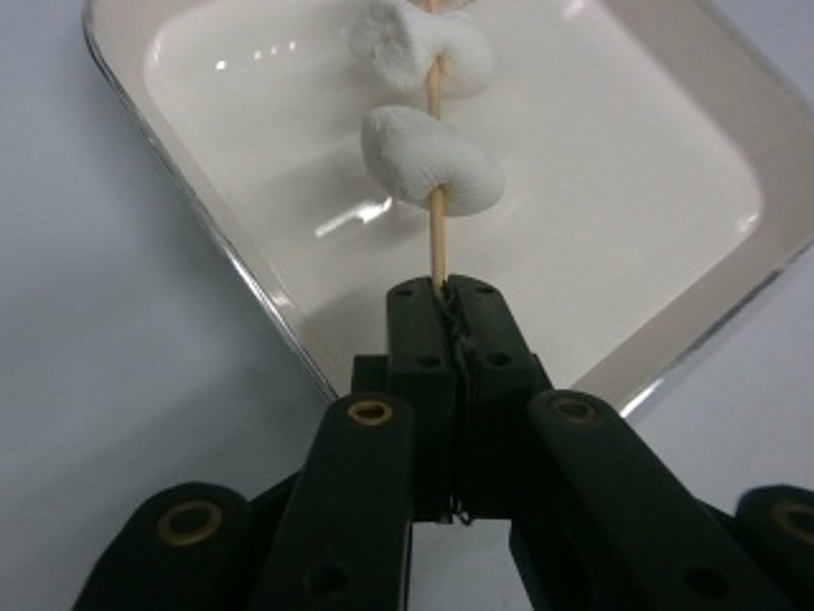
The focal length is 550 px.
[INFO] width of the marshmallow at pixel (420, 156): 1.4 cm
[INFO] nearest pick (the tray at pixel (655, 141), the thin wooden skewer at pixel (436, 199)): the thin wooden skewer
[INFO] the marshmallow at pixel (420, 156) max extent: 2.6 cm
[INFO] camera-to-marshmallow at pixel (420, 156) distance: 8.9 cm
